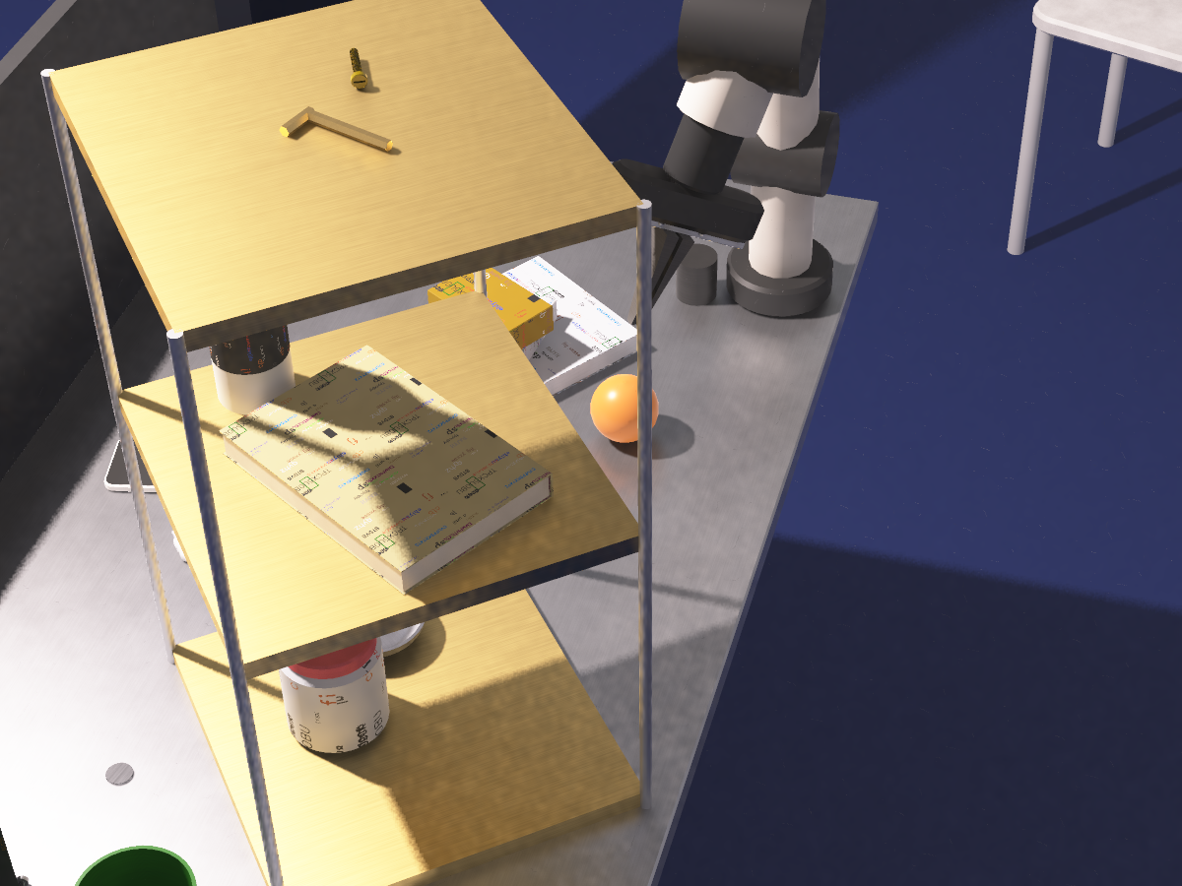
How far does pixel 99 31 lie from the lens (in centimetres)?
222.3

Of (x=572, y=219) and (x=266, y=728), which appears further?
(x=266, y=728)

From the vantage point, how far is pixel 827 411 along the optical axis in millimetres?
3407

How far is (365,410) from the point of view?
5.360 ft

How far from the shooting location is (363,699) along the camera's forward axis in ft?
5.756

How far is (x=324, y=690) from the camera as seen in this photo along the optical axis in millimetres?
1731

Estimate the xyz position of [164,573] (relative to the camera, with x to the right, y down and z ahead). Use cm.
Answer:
(-38.4, 11.7, 197.2)

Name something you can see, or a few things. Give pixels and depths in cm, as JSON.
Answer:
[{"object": "cylinder", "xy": [697, 276], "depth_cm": 222.3}, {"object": "hex key", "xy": [335, 127], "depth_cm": 143.5}]

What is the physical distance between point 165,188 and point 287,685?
504 millimetres

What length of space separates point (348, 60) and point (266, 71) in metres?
0.056

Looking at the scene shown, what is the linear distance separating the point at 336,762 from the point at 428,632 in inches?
6.26

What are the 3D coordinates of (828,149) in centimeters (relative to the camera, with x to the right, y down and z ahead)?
(23.1, -28.6, 213.1)

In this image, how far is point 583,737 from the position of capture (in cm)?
179.6

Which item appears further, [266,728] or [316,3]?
[316,3]

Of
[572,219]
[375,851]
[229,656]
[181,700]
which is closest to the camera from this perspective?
[572,219]

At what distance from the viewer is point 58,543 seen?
2003 mm

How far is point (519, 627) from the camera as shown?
1.891 metres

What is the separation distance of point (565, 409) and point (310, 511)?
0.593m
